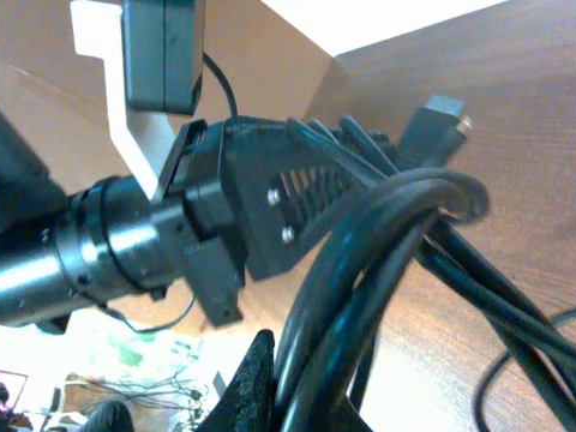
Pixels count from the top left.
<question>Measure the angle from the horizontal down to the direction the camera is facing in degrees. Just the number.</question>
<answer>27</answer>
